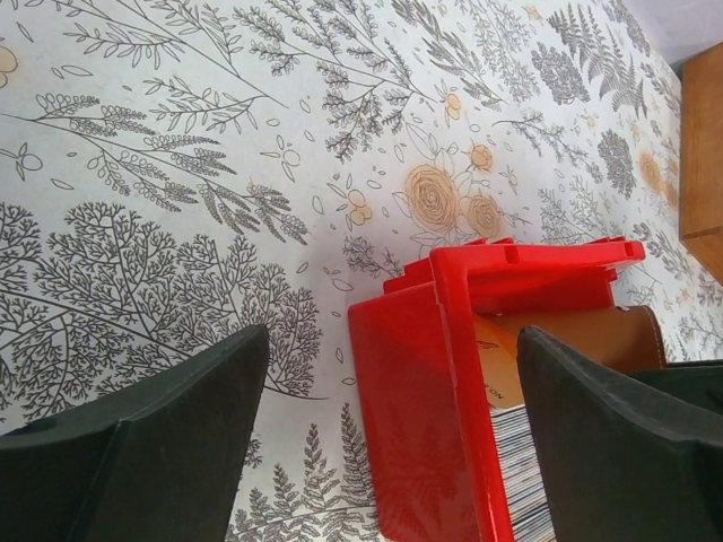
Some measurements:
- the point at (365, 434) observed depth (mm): 213
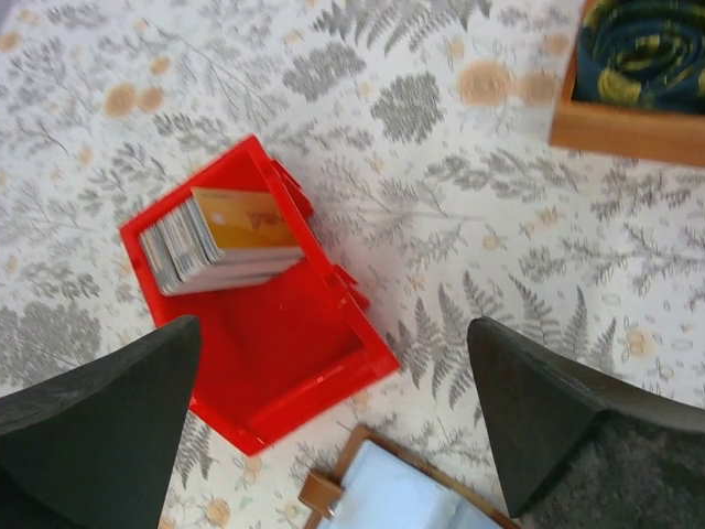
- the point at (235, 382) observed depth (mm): 332
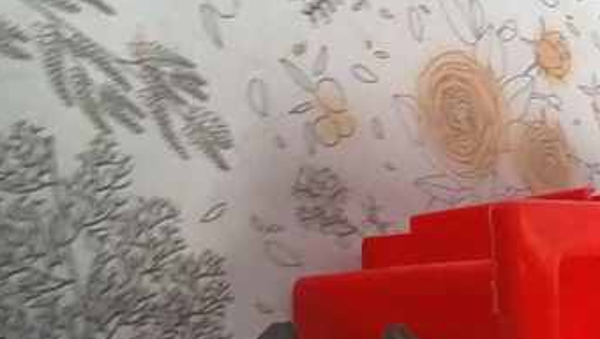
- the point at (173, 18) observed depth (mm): 179
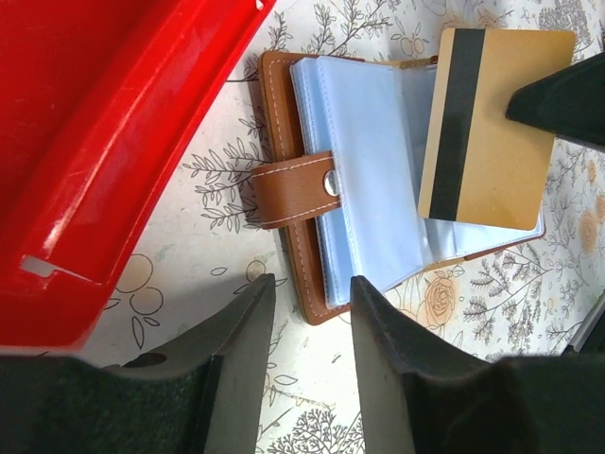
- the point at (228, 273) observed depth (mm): 143
